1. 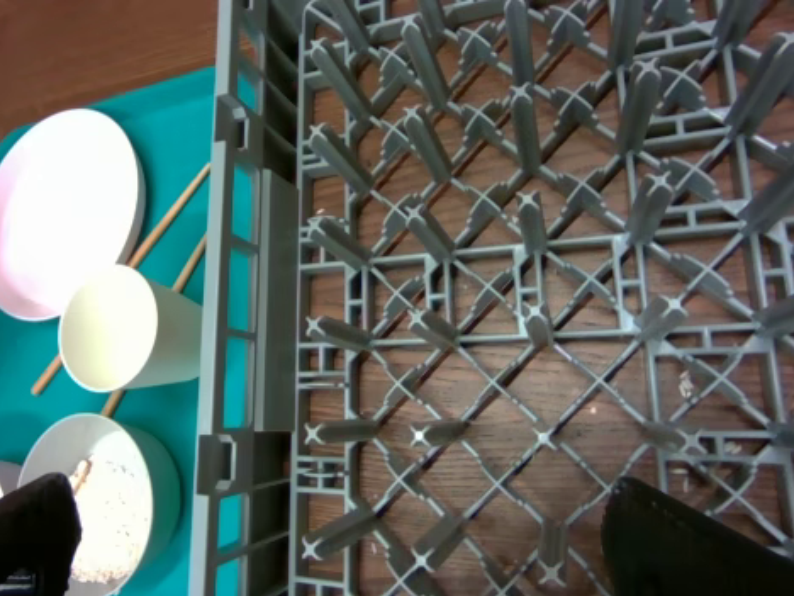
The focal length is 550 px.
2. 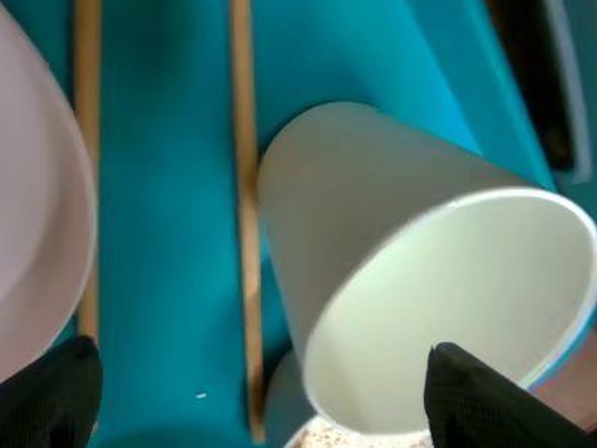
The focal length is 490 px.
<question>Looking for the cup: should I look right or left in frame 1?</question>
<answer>left</answer>
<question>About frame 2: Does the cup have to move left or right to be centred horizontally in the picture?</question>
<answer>left</answer>
